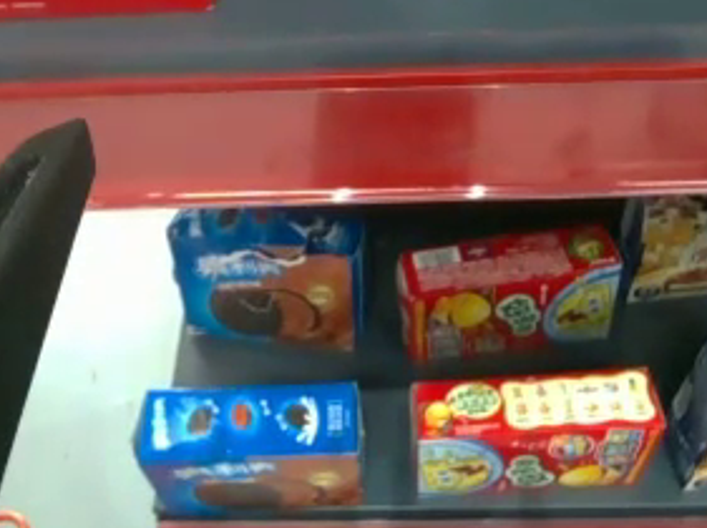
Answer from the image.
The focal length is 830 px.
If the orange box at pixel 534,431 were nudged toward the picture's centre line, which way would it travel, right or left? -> left
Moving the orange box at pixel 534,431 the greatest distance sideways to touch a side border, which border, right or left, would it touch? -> left
